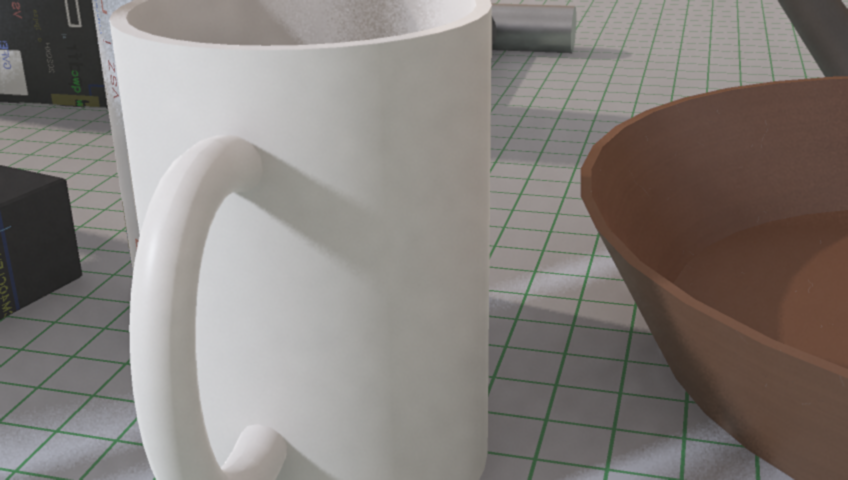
What's farther from the viewpoint: the mug at 309,236 or the point at 169,341?
the mug at 309,236

At what distance from the camera does the point at 368,461 appear (inches)?
8.0 inches

What's the camera depth reading for the point at 325,48 (inches)?
6.7 inches

